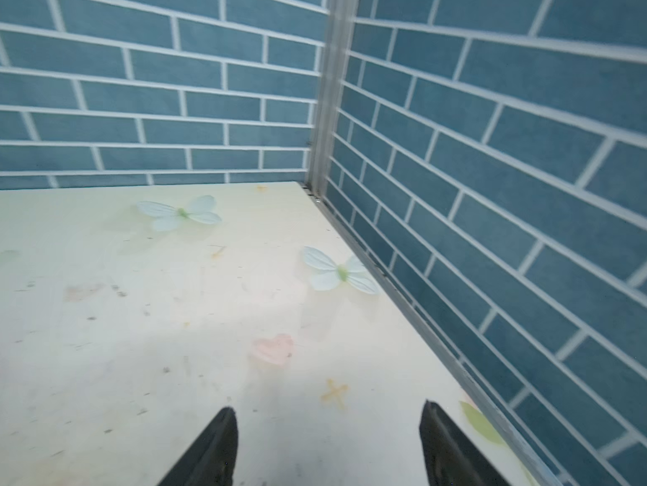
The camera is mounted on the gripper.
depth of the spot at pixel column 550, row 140 237 mm or so.
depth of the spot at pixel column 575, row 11 217 mm or so.
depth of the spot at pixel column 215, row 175 523 mm or so.
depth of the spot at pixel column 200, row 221 401 mm or so.
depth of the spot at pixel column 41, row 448 175 mm or so.
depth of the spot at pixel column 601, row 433 219 mm or so.
